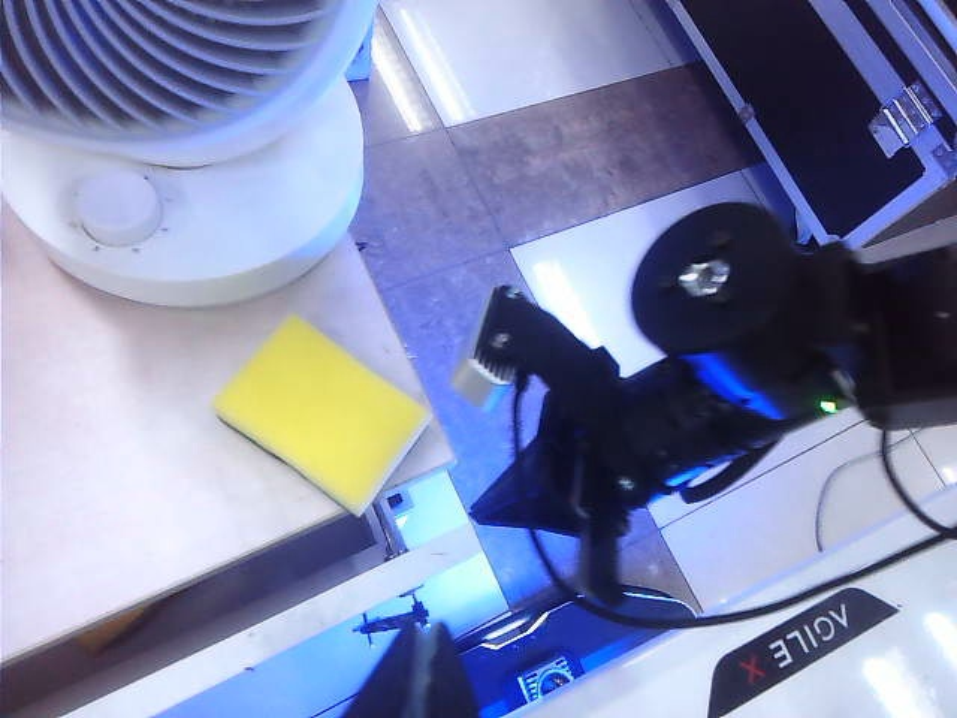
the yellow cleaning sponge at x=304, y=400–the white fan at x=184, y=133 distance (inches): 5.9
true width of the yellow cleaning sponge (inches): 2.6
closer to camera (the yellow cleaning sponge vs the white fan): white fan
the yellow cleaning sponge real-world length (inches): 3.9
